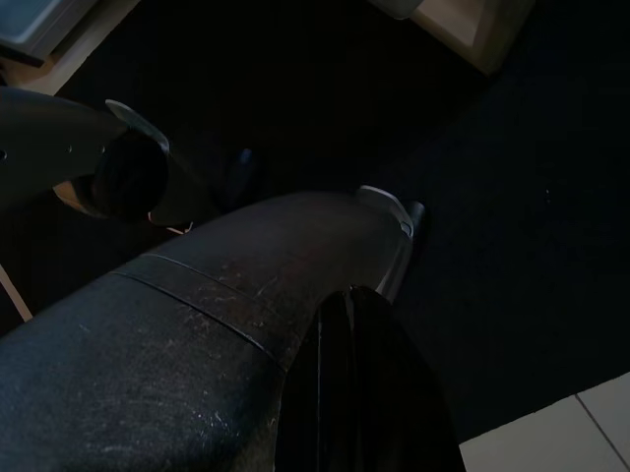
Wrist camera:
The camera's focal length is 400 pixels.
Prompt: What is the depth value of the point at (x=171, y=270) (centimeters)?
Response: 11.1 centimeters

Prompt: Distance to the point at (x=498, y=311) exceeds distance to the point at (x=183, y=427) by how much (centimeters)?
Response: 50.7 centimeters

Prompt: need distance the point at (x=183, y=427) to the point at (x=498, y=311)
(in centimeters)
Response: 59.6 centimeters

